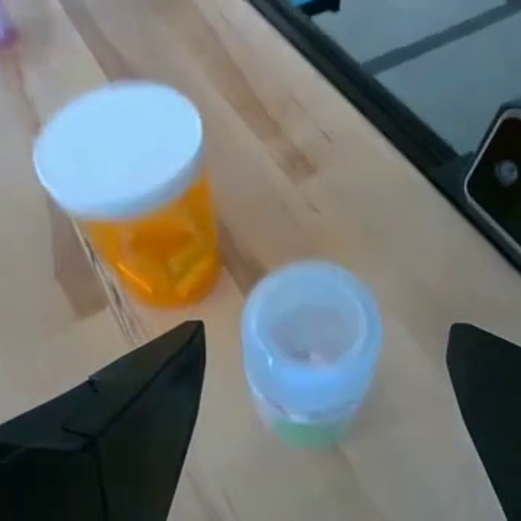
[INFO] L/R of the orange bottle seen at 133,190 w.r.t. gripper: left
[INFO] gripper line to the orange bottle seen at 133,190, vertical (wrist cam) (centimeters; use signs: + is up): +3.3
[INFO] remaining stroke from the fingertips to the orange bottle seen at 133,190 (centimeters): 2.1
